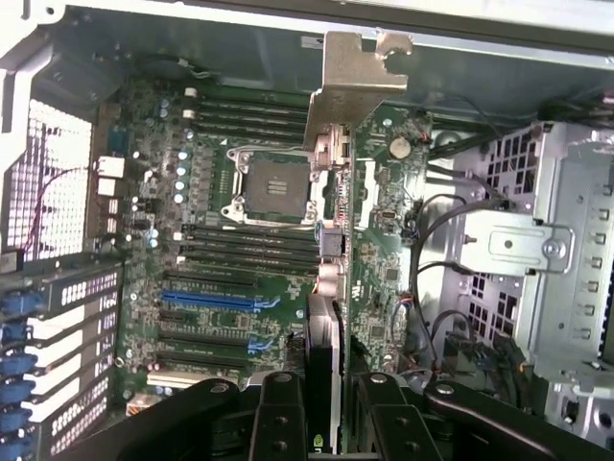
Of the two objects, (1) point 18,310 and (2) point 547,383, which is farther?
(2) point 547,383

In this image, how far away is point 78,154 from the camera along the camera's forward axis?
0.310 metres

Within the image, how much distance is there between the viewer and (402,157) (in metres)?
0.363

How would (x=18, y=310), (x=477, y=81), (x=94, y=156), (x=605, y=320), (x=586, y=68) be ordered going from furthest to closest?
(x=94, y=156), (x=605, y=320), (x=477, y=81), (x=18, y=310), (x=586, y=68)

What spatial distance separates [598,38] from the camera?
22.0cm

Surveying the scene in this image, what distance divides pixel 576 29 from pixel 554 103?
0.310 feet

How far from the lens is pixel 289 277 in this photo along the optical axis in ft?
1.219

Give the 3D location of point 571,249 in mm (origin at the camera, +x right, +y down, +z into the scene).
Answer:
(208, 11, 293)

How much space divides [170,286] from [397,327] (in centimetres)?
22.9

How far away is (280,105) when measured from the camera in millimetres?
362

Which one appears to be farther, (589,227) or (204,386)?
(589,227)

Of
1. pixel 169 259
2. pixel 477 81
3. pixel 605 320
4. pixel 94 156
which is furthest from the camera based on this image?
pixel 169 259

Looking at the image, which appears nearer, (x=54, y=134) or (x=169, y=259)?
(x=54, y=134)

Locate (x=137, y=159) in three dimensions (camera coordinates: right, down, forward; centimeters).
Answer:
(-16.4, -7.3, 36.5)

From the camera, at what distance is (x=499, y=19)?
0.217m

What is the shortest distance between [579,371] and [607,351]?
5.3 cm

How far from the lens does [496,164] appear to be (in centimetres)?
36.1

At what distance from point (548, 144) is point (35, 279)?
1.291ft

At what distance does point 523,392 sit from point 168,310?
12.69 inches

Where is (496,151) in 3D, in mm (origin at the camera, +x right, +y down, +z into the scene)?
(184, -81, 363)

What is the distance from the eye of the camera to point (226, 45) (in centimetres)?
26.3

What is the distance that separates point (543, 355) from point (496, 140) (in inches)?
7.89

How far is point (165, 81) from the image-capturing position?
0.359 metres
